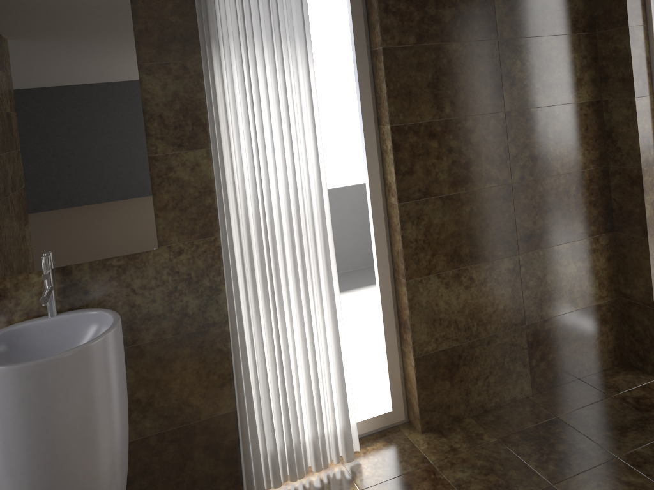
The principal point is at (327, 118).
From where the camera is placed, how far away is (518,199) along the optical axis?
2745 mm

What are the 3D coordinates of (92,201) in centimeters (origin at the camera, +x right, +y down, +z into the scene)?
(-87, 31, 206)

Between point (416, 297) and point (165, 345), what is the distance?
1.11m

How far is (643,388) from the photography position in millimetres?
2718

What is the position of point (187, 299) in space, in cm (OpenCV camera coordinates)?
(-55, 72, 218)

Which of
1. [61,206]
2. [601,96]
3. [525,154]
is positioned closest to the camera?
[61,206]

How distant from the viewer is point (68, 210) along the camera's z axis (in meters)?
2.03

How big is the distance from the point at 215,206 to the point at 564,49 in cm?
193

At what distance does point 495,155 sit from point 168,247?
158 cm

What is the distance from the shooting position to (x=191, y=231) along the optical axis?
7.18ft

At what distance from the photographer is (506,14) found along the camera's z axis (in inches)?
108

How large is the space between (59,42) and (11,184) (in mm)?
535

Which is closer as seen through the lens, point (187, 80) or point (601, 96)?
point (187, 80)

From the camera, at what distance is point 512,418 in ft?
8.48

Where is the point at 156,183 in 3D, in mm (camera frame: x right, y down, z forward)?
(-664, 254, 2145)

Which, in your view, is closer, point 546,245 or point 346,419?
point 346,419

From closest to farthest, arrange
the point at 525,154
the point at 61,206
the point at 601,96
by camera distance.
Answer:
1. the point at 61,206
2. the point at 525,154
3. the point at 601,96

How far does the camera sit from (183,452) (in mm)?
2168

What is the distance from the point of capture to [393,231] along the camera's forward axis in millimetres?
2579

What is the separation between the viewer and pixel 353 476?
2.30m

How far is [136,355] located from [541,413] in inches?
73.6

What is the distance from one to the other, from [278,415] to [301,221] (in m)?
0.79

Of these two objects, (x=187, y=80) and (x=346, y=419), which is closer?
(x=187, y=80)
